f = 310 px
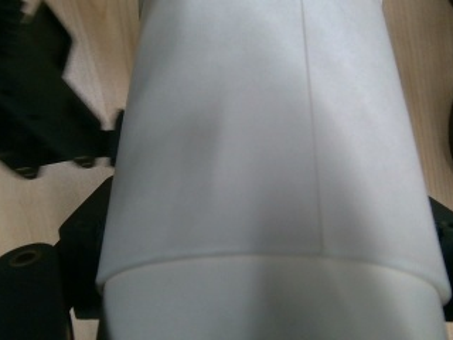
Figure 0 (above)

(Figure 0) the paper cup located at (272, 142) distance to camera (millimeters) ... 61
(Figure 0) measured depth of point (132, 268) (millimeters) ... 61
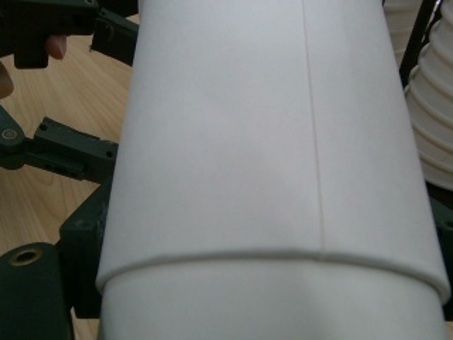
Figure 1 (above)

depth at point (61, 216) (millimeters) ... 207
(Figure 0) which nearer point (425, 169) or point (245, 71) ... point (245, 71)
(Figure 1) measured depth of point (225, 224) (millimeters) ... 56
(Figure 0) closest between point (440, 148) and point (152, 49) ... point (152, 49)
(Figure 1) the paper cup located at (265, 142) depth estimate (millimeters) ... 62
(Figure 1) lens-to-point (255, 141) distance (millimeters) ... 62
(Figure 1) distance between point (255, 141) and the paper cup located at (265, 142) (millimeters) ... 2
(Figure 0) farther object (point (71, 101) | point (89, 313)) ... point (71, 101)
